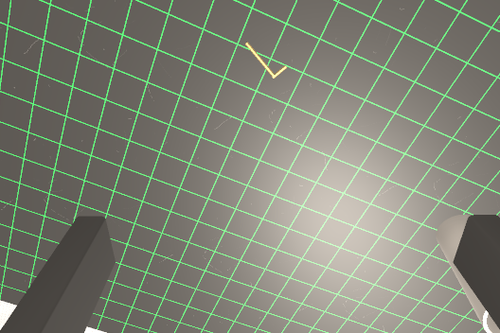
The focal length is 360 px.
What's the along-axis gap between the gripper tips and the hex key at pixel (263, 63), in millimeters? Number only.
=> 240
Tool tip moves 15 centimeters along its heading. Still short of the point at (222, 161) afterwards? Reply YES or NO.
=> YES
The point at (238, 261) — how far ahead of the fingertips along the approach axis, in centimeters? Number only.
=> 24
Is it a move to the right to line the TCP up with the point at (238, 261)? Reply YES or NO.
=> NO
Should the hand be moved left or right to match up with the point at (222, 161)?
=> left
